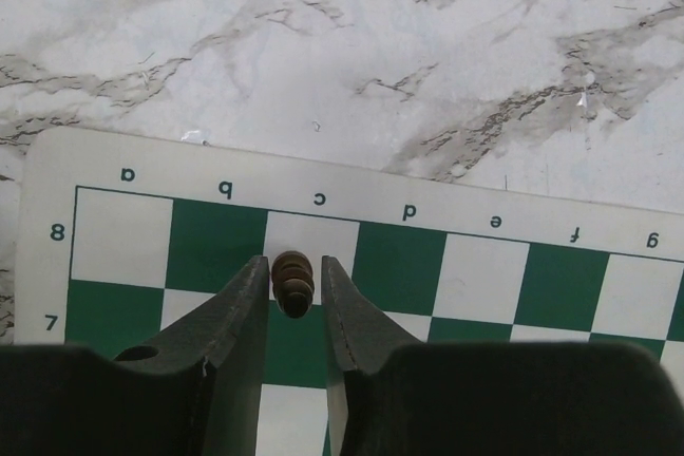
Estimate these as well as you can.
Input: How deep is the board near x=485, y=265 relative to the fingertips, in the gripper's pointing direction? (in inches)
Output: 0.9 in
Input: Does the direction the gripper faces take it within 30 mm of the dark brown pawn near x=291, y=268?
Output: yes
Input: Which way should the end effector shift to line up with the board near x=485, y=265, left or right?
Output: right
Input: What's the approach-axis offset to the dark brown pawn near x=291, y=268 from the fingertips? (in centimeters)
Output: 0.6 cm
